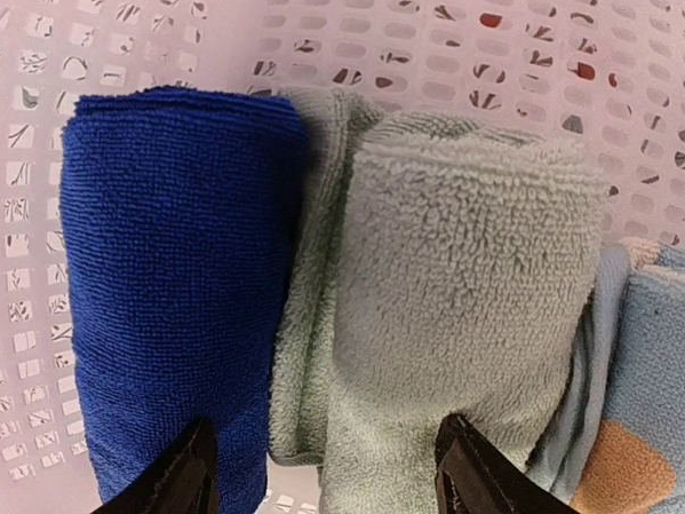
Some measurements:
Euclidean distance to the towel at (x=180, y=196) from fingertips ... 7.0 cm
